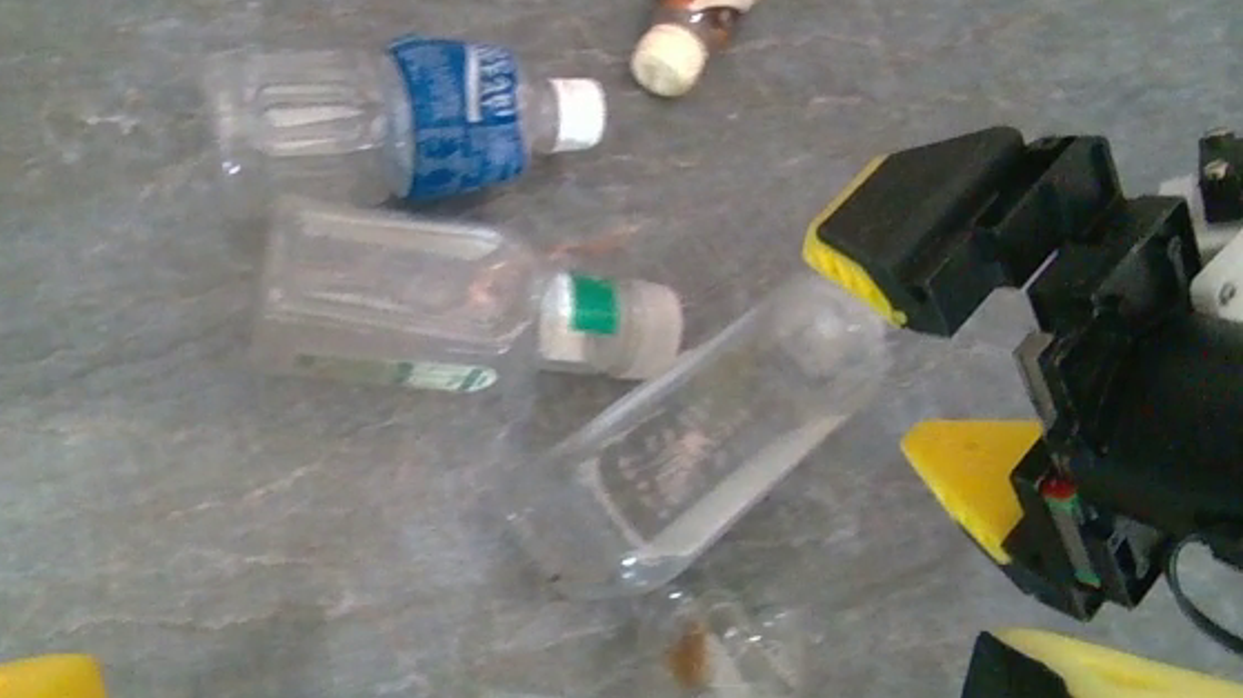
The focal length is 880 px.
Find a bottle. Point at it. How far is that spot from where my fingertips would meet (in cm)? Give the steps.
Where the fingertips would meet: pixel (531, 677), depth ≈ 9.4 cm
Bottle: pixel (381, 296), depth ≈ 31.5 cm
Ahead = object depth - fingertip depth = 31.5 - 9.4 = 22.1 cm
Right of the fingertips ≈ -5.1 cm
Down from the fingertips ≈ -5.5 cm
Distance = √(ahead² + right² + down²) = √(22.1² + (-5.1)² + (-5.5)²) = 23.3 cm
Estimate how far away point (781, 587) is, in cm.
37.2
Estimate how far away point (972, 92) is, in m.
0.494
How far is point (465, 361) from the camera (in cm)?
32.3
